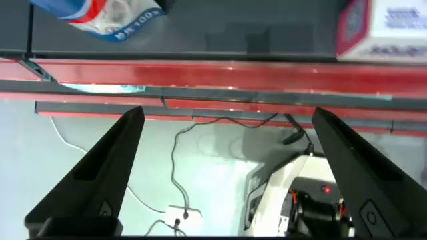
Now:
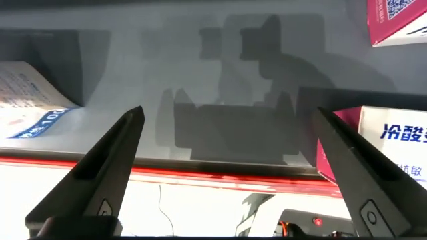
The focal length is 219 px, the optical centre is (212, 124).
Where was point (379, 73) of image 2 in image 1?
out of view
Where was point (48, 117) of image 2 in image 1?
[139, 19]
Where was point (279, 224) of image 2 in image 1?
[289, 192]
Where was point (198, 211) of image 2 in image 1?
[209, 183]
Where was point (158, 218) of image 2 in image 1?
[170, 190]
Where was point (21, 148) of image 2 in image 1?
[110, 52]
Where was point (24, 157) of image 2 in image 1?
[111, 60]
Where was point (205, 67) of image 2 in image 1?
out of view
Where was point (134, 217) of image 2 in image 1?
[147, 189]
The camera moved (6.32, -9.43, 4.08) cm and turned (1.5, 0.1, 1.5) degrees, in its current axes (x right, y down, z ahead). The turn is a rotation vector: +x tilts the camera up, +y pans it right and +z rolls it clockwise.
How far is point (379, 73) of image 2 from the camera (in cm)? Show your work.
Match in image 1: out of view, so can't triangulate
Estimated depth ≈ 16.0 cm
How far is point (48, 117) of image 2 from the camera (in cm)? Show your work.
Match in image 1: (139, 19)
Lens distortion: small
Without the rotation = (139, 19) rotated by (-1.5, -0.1, -1.5) degrees = (137, 28)
Disparity in x = 137 - 48 = 89 px
Pixels from centre = 137 - 212 = -75 px
Depth = (focal length · move right - pixels from centre · move ahead) / disparity = (219 · 6.32 - (-75) · 4.08) / 89 = (1384.08 - (-306)) / 89 = 1690.08 / 89 = 19.0 cm
